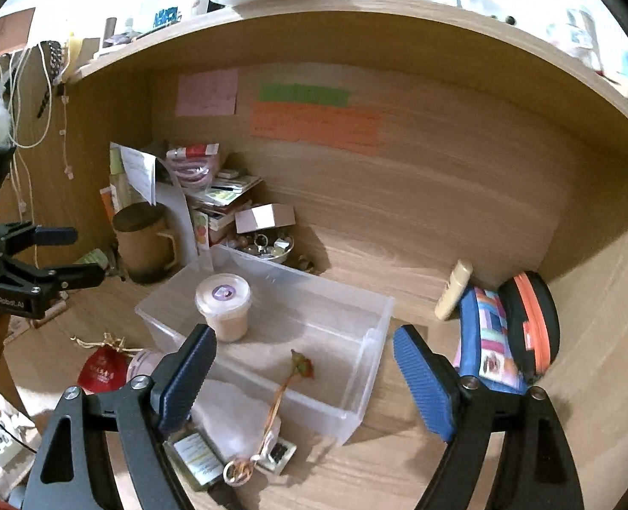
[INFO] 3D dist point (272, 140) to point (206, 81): 173 mm
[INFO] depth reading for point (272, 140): 380 mm
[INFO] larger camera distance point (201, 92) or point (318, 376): Point (201, 92)
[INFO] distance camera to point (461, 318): 320 mm
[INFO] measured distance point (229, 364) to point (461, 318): 303 mm
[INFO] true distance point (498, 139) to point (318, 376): 375 mm
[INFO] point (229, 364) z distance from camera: 203 mm
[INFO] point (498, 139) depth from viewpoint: 259 mm
